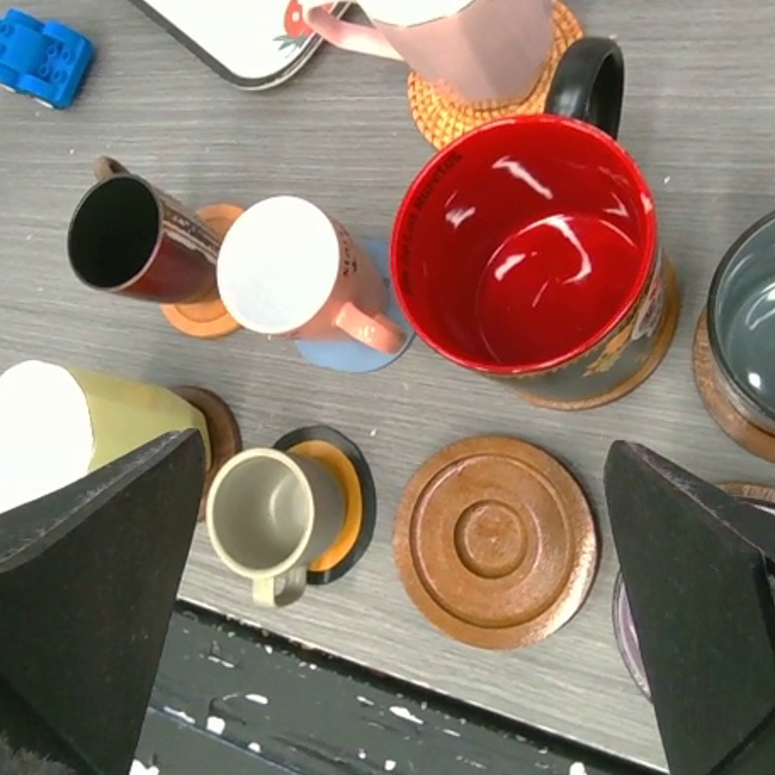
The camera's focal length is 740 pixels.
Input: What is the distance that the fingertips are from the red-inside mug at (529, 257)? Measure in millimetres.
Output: approximately 255 millimetres
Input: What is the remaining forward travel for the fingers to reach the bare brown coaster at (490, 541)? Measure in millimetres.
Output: approximately 95 millimetres
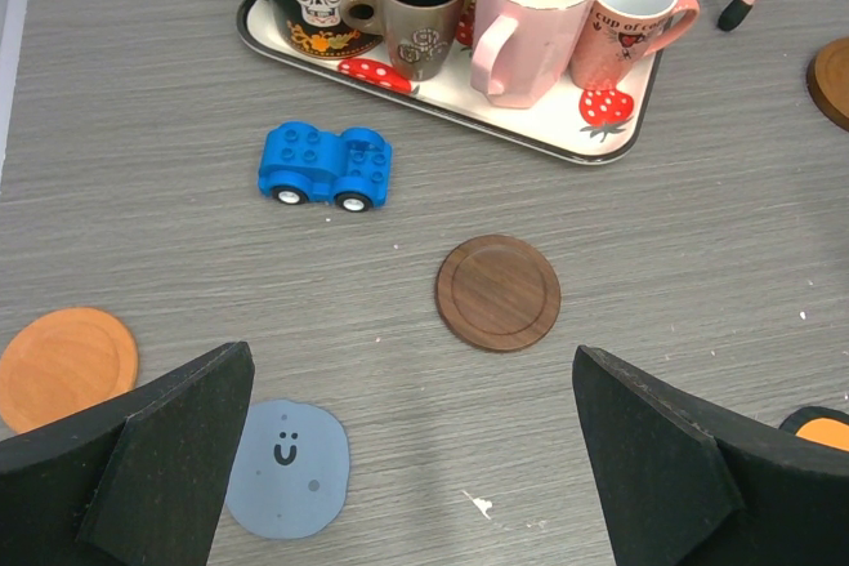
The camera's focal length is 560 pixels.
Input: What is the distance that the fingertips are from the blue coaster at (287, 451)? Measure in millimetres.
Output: approximately 237 millimetres
